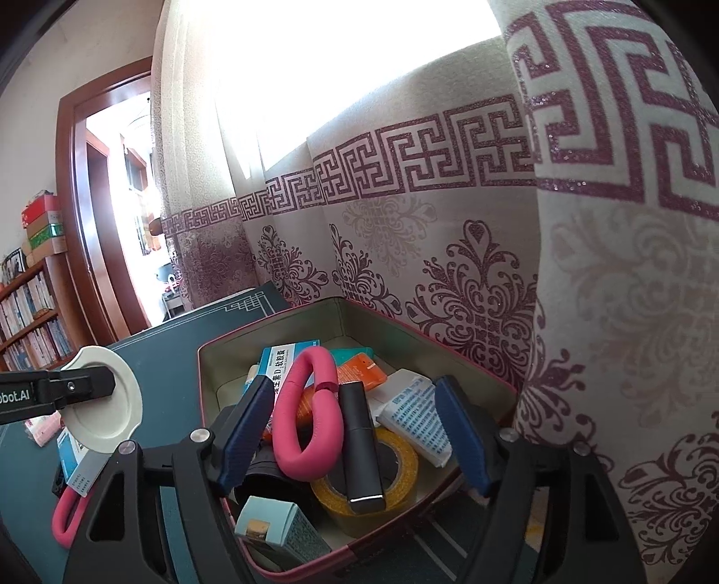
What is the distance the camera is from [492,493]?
57 millimetres

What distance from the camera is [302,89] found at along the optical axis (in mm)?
221

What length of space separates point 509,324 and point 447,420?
90 mm

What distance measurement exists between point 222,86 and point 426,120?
0.47 metres

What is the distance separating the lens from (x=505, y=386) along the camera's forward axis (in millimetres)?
152

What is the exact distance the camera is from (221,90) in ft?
1.17

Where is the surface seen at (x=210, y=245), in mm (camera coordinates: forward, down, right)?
(559, -143, -328)

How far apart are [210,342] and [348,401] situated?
180mm

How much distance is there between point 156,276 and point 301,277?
3.06 m

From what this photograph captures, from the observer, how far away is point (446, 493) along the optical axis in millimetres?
101

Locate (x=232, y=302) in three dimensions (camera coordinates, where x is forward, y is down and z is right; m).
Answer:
(0.527, -0.011, -0.251)

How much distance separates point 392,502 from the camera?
10.8 centimetres

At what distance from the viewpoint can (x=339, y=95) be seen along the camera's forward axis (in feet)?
0.59

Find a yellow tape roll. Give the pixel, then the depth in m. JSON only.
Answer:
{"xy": [396, 484], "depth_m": 0.117}

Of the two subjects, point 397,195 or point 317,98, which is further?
point 317,98

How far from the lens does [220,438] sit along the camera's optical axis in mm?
73

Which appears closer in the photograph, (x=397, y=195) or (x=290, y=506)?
(x=290, y=506)

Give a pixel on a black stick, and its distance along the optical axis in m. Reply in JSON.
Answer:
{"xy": [361, 449], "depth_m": 0.122}
